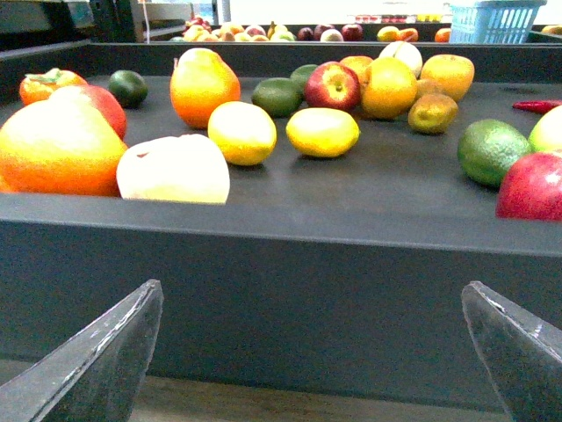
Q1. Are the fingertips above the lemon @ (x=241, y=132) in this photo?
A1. No

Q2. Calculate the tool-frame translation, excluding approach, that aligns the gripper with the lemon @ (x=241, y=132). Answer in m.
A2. Left: 0.048 m, down: 0.034 m

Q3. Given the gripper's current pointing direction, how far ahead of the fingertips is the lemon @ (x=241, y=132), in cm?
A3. About 27.0 cm

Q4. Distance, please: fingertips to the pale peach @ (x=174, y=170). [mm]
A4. About 155 mm

